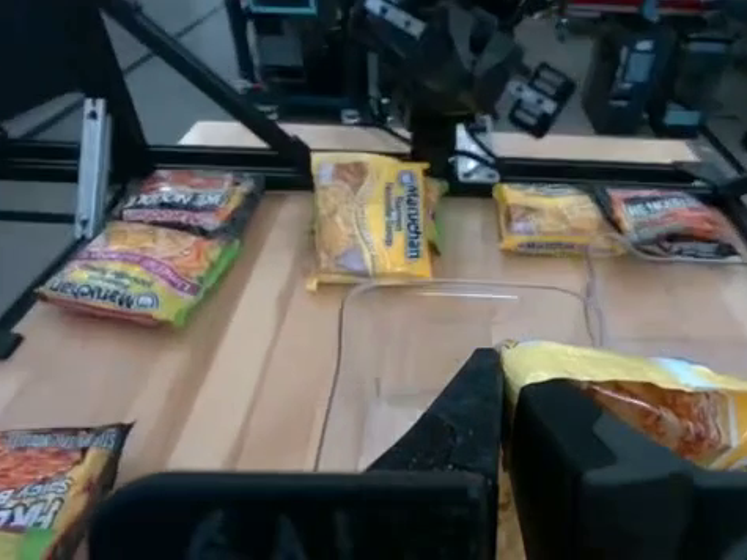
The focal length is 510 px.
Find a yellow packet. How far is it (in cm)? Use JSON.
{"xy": [370, 192], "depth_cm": 50.3}
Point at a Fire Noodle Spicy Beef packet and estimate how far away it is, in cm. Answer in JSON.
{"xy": [202, 203], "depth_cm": 54.1}
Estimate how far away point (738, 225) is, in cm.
59.2
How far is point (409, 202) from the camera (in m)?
0.51
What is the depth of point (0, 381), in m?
0.39
